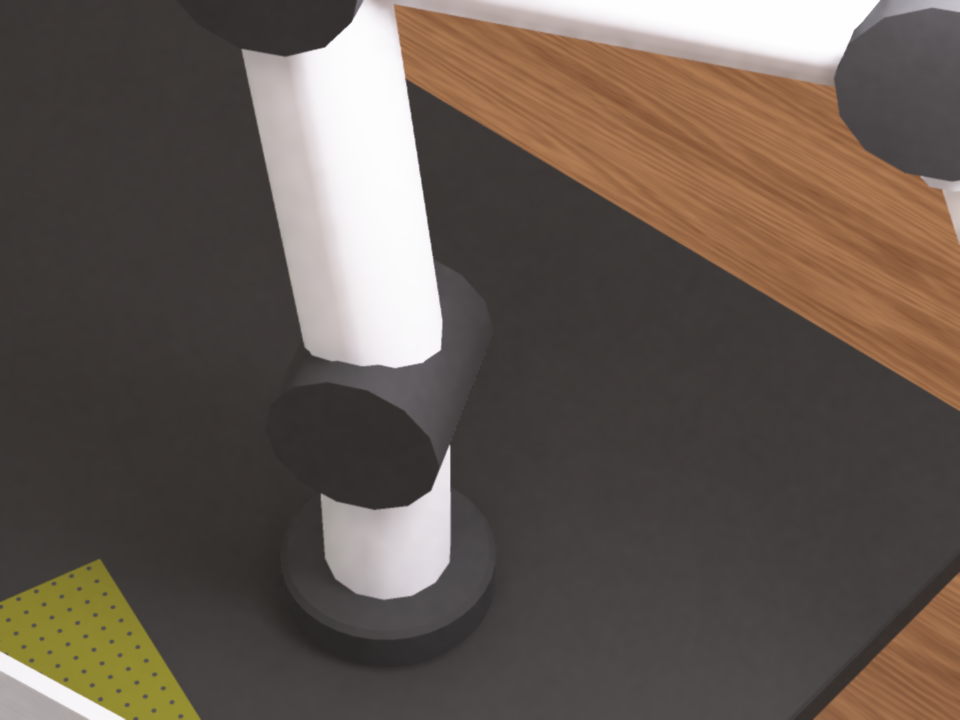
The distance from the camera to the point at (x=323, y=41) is four feet.
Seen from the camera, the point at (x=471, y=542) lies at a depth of five feet.
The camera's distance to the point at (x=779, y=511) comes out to five feet.
